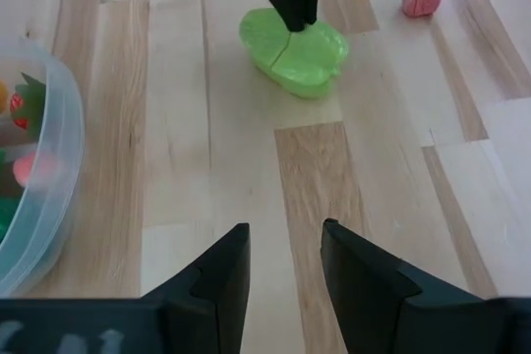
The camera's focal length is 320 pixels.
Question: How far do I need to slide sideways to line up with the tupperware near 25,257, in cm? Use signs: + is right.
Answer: -11.7

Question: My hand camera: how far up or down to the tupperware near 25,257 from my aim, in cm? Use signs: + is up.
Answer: -2.9

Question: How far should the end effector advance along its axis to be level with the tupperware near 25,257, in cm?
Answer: 2.9

